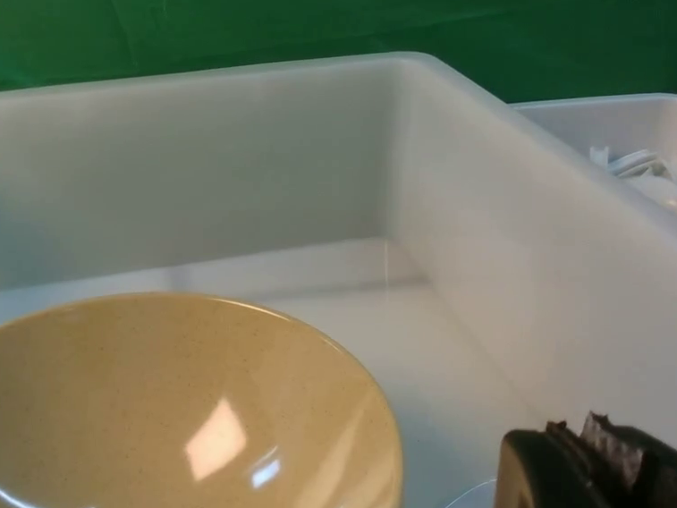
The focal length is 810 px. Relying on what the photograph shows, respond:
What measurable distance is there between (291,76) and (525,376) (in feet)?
0.872

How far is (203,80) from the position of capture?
57.1 centimetres

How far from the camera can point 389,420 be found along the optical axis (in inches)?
14.16

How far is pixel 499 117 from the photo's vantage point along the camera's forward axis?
0.507 meters

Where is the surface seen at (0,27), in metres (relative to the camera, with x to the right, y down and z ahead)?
(-0.243, -0.164, 0.571)

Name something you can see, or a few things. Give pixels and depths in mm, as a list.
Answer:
- yellow-tan bowl [116, 452]: 400 mm
- green cloth [45, 24]: 579 mm

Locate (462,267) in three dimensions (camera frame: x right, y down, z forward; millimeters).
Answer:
(84, 10, 561)

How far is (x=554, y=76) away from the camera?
0.727m

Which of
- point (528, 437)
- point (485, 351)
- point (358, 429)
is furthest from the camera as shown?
point (485, 351)

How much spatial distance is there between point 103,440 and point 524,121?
1.023 feet

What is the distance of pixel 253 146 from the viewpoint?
601 mm

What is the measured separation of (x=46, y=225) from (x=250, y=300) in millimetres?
161

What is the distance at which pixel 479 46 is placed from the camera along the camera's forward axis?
27.26 inches

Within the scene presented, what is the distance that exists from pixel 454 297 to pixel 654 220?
209 mm

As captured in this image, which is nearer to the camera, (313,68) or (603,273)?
(603,273)

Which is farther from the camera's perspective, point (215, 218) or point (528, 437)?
point (215, 218)

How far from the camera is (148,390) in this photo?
41.4 cm

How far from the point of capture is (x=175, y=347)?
0.422 m
